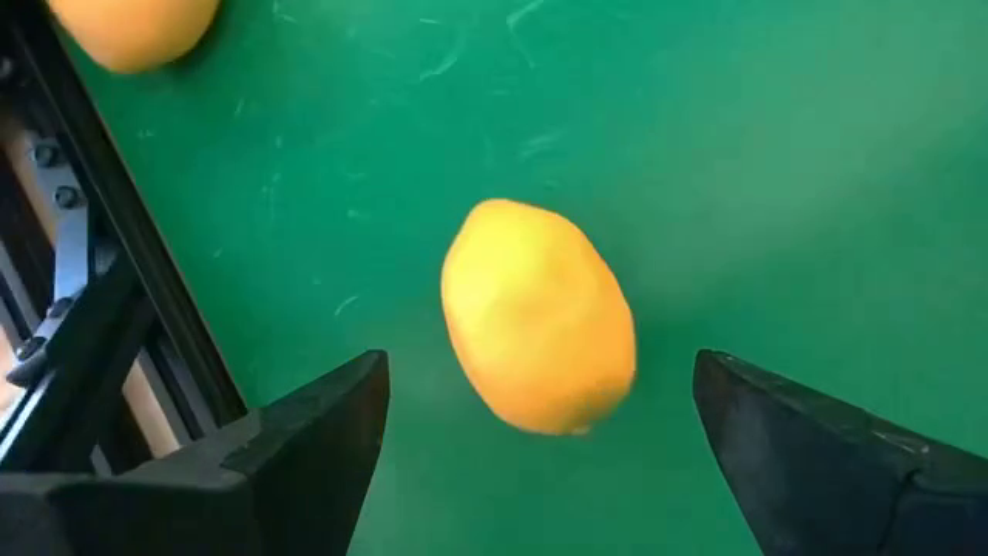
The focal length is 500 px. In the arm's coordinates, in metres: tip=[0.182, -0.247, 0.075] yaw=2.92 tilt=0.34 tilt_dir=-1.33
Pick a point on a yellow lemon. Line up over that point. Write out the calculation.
Yellow lemon: at (537, 318)
Where the gripper would land: (551, 348)
Gap right in the image ≈ -0.004 m
Gap up in the image ≈ 0.007 m
Image right, in the arm's axes = (cos(yaw), sin(yaw)) = (cos(2.92), sin(2.92)) = (-0.976, 0.220)
Image up, in the arm's axes = (-sin(yaw), cos(yaw)) = (-0.220, -0.976)
Move = gap right × image right + gap up × image up = -0.004 × (-0.976, 0.220) + 0.007 × (-0.220, -0.976) = (0.002, -0.008) m
New position = tip + move = (0.182, -0.247) + (0.002, -0.008) = (0.184, -0.255) m
Distance to move = √(0.002² + (-0.008)²) = 0.008 m
Lined up before moving (within 0.02 m)? 0.008 < 0.02, so yes
